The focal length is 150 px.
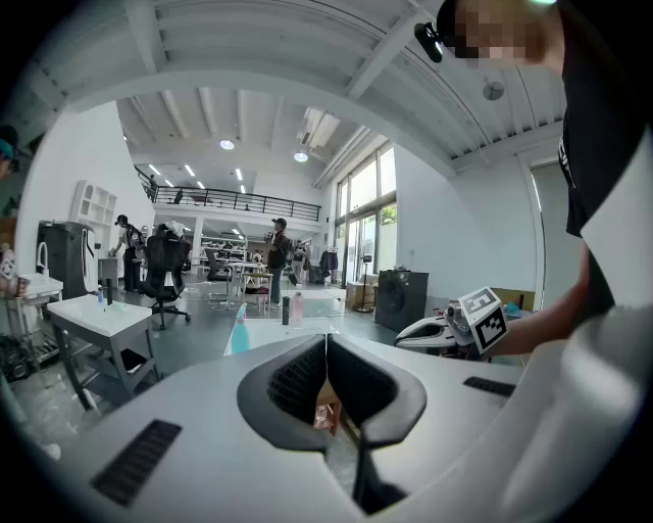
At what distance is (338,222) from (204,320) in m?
5.793

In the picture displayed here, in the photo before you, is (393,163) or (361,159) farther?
(361,159)

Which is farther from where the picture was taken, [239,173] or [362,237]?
[239,173]

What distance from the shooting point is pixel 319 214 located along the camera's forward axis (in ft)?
24.730

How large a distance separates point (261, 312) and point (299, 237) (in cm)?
570.6

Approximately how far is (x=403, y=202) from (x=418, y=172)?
719 millimetres

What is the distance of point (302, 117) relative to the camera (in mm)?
4647

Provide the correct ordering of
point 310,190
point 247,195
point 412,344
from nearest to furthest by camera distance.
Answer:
1. point 412,344
2. point 247,195
3. point 310,190

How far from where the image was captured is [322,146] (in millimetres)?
5515

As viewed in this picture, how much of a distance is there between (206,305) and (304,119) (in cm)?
613.9

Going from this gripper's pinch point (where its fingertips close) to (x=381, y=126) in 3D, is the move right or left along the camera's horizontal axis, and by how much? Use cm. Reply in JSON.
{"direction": "right", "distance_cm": 60.5}

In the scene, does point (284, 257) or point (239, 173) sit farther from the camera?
point (239, 173)

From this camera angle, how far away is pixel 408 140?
1.509 metres

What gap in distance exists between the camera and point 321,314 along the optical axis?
110.29 inches

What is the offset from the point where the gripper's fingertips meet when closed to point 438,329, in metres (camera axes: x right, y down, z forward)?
(0.216, 0.087, 0.146)

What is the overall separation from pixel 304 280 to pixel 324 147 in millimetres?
5843

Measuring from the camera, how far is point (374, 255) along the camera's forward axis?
4.263 meters

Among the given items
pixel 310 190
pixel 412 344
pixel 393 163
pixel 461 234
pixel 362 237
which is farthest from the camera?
pixel 310 190

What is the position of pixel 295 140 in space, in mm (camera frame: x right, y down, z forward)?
(-1380, -5278, 5817)

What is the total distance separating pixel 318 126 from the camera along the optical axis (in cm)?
441.7

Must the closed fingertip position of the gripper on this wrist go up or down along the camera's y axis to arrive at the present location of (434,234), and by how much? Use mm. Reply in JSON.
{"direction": "up", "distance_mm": 499}

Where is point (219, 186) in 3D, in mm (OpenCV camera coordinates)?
(-6287, -4311, 7595)

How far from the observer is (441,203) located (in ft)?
7.467

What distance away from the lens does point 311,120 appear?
13.520 ft

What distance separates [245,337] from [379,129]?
7.334 feet

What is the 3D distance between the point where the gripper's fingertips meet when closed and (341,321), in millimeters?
2605

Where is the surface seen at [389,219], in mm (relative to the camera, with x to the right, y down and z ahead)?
(1672, -1078, 3902)
